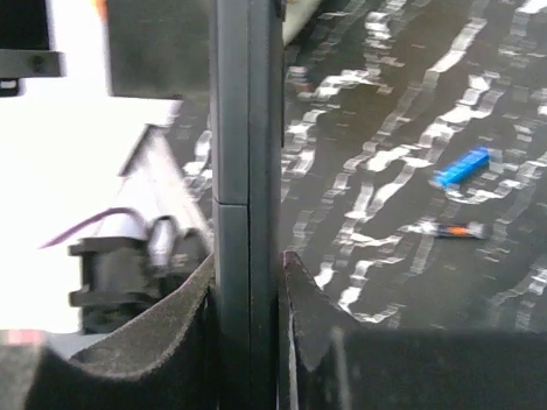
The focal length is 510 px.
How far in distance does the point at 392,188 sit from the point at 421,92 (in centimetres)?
8.0

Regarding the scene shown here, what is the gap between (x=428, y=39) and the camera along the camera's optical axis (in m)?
0.409

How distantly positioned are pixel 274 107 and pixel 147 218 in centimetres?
62.5

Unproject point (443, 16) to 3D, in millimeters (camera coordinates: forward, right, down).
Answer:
(404, 137, -152)

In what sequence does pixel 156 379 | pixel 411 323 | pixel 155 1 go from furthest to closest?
pixel 411 323 → pixel 155 1 → pixel 156 379

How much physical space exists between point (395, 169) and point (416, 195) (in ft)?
0.102

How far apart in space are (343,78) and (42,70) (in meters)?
0.343

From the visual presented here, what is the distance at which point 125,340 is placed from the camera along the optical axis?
8.1 cm

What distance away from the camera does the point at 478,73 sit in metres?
0.367

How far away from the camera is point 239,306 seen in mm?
93

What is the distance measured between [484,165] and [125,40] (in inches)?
10.51

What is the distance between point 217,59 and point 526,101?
31.4 cm

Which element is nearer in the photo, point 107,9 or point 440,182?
point 107,9

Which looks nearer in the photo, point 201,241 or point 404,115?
point 404,115

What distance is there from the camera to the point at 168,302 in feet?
0.332

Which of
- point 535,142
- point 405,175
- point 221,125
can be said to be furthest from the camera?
point 405,175

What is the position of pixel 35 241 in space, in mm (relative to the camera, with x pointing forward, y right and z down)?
(770, -362, 56)

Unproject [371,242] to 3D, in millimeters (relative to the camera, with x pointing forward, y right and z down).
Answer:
(402, 78, 30)

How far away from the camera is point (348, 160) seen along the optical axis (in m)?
0.443

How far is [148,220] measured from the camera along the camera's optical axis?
2.223ft

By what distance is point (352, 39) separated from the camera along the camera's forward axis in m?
0.475

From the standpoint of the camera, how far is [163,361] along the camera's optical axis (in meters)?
0.066

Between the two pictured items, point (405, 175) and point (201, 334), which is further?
point (405, 175)
